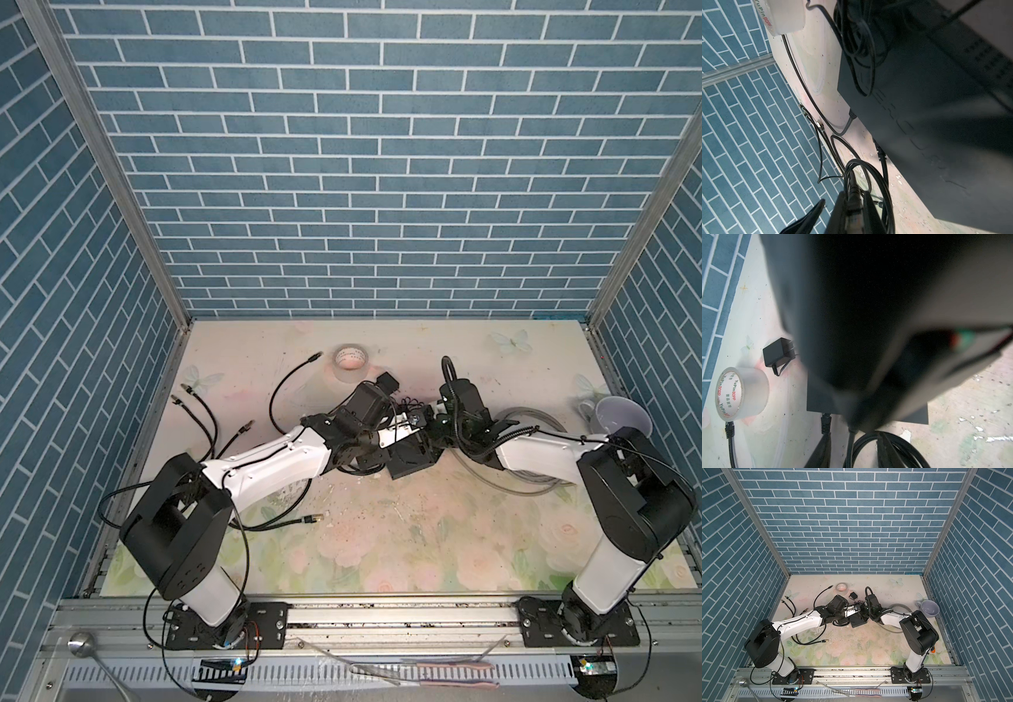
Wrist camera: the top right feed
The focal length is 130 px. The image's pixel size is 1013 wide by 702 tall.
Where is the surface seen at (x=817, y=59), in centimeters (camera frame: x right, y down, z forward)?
(-6.8, -9.0, 22.5)

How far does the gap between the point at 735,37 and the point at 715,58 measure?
0.12 m

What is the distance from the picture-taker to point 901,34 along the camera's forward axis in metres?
0.07

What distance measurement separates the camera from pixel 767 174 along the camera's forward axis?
54.5cm

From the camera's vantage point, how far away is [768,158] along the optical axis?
557 millimetres

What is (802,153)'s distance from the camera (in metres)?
0.62

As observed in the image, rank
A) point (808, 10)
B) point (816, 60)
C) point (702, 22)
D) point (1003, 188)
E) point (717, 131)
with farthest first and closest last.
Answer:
point (717, 131) → point (702, 22) → point (816, 60) → point (808, 10) → point (1003, 188)

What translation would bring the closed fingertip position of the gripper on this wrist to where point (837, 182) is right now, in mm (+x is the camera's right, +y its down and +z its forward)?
(-103, 264, 572)

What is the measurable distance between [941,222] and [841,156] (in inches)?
12.12

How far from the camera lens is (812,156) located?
63.6 centimetres

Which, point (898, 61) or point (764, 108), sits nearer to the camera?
point (898, 61)

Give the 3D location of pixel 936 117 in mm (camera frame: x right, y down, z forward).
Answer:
(44, 1, 75)

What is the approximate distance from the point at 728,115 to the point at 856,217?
708 mm

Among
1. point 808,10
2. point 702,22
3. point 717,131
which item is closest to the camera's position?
point 808,10

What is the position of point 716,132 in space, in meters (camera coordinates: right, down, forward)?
(-0.563, 0.058, 0.501)

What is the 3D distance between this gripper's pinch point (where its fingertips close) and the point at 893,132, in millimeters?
57

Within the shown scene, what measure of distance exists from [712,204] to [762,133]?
0.933ft

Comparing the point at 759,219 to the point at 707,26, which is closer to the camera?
the point at 707,26

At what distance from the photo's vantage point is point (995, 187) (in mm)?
67

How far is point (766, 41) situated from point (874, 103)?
644 millimetres

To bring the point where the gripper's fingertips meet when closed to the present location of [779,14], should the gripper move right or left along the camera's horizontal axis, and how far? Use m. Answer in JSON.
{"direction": "left", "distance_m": 0.096}

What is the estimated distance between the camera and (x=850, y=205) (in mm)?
76

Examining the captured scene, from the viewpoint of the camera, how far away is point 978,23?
0.07 metres

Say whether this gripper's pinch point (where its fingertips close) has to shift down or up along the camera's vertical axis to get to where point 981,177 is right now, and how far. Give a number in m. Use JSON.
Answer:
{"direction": "up", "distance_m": 0.024}

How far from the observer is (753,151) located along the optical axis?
54.0 cm

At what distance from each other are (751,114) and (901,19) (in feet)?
2.28

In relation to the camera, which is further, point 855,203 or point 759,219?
point 759,219
